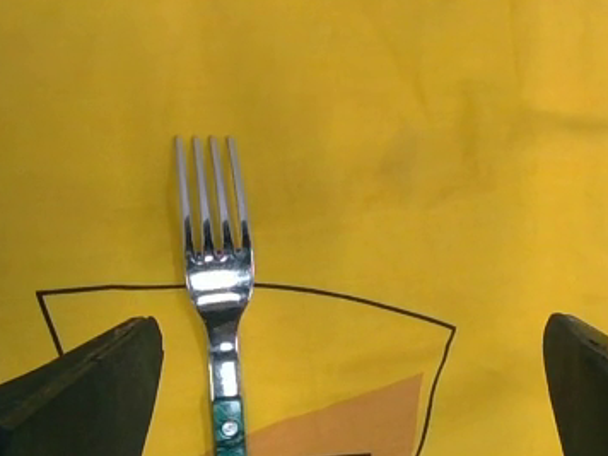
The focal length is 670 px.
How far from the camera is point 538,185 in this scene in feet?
0.979

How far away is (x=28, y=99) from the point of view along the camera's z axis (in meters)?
0.229

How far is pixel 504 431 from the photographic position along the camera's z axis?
1.021 ft

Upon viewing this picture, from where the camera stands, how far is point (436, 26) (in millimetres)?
273

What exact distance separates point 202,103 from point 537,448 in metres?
0.228

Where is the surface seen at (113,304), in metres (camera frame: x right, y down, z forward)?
(-0.069, 0.028, 0.246)

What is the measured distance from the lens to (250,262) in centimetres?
25.0

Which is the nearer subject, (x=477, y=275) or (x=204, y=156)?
(x=204, y=156)

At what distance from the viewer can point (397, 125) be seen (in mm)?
273

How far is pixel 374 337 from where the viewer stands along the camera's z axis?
282mm

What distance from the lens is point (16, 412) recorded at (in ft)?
0.307

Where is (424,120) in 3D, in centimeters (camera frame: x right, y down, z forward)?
(5.0, -4.5, 27.6)

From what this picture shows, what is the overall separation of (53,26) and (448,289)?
185mm

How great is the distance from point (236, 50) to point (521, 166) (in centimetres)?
13.6

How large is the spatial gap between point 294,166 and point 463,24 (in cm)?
9.4

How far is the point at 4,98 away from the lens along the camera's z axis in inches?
8.92

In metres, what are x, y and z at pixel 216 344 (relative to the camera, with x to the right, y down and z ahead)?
(-0.033, 0.044, 0.254)

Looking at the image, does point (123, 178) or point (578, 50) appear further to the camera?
point (578, 50)

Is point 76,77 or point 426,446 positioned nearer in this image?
point 76,77

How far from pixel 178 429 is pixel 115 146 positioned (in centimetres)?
11.0

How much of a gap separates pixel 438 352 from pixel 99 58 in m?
0.182
